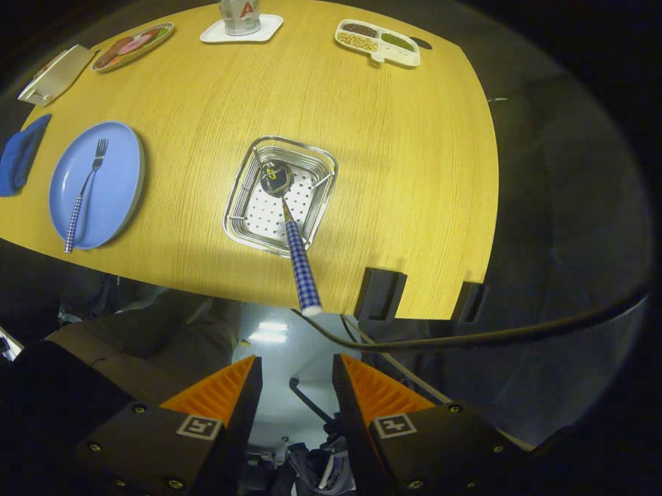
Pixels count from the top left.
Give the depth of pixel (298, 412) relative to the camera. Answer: roughly 105.6 centimeters
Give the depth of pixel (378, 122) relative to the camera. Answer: roughly 28.9 centimeters
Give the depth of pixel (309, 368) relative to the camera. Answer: roughly 104.3 centimeters
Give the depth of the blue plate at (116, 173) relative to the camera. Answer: roughly 22.3 centimeters
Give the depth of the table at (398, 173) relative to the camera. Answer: roughly 30.0 centimeters
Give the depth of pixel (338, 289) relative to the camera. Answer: roughly 30.2 centimeters
